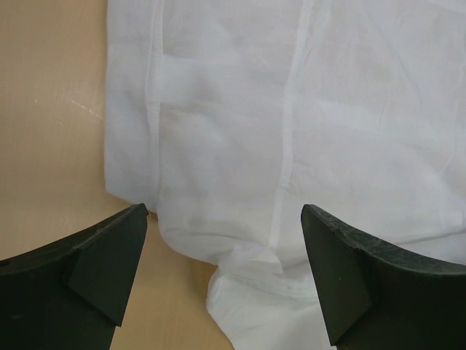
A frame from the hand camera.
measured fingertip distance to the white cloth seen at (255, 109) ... 110 millimetres
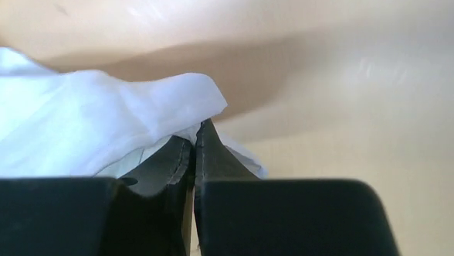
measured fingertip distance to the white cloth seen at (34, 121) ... 174 millimetres
